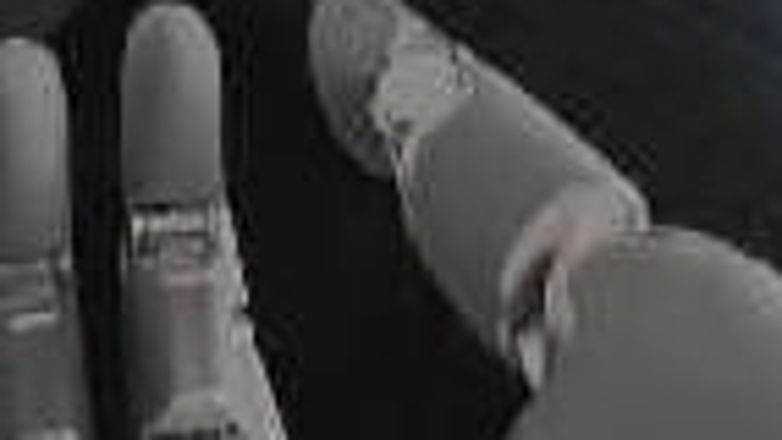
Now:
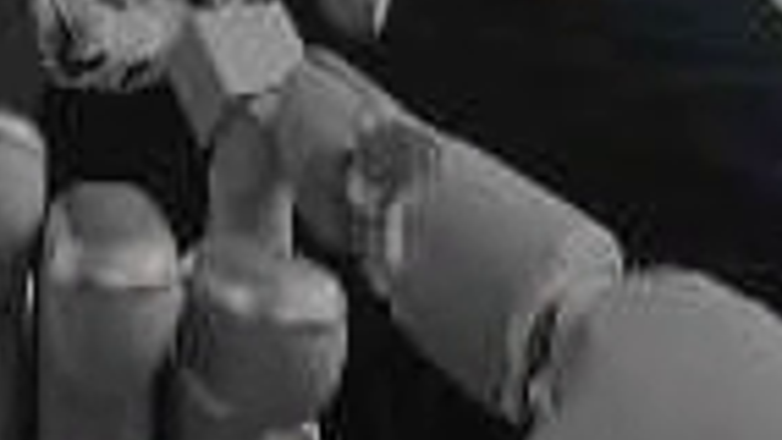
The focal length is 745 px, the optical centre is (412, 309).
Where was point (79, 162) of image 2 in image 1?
out of view
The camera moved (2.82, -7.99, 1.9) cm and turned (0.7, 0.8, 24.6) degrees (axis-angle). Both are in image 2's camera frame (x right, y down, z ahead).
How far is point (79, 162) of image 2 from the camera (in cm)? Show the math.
In image 1: out of view, so can't triangulate
Depth by eye ≈ 92.9 cm
